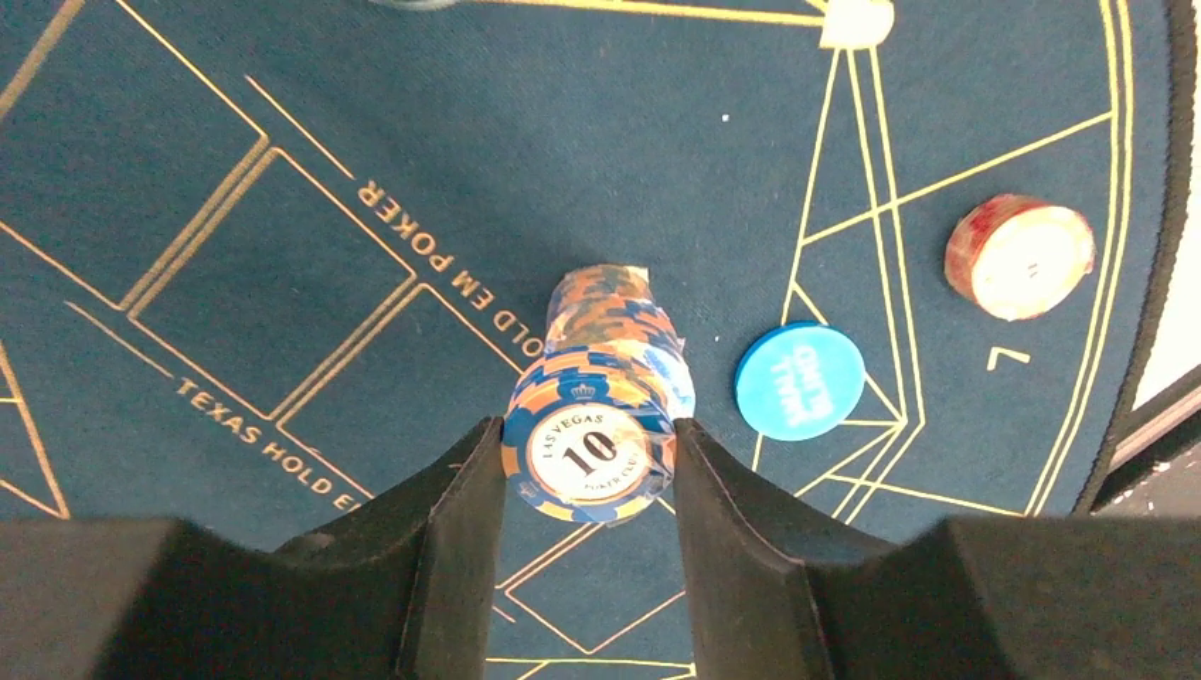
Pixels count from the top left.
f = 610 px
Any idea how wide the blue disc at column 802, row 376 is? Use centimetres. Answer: About 5.0 centimetres.
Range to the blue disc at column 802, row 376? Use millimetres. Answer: About 234 millimetres.
